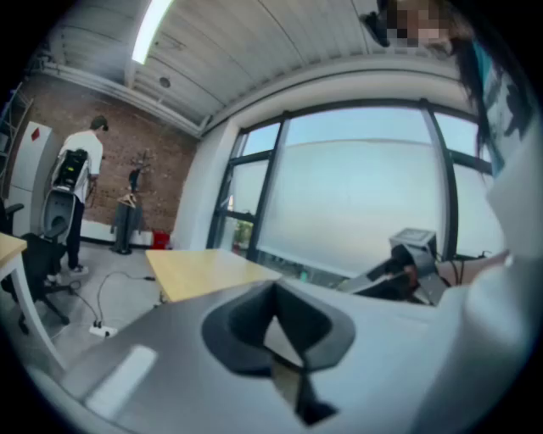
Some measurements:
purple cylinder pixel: purple cylinder not visible
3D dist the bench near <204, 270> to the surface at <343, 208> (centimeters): 112.0
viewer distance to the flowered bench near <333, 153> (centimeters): not visible
